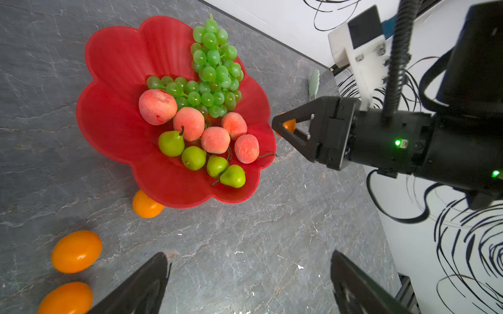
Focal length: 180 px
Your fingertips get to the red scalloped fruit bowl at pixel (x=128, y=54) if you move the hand 15.0 cm left, 9.8 cm up and 18.6 cm forward.
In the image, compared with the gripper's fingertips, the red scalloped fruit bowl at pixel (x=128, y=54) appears higher.
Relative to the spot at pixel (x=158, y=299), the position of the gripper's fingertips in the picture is higher.
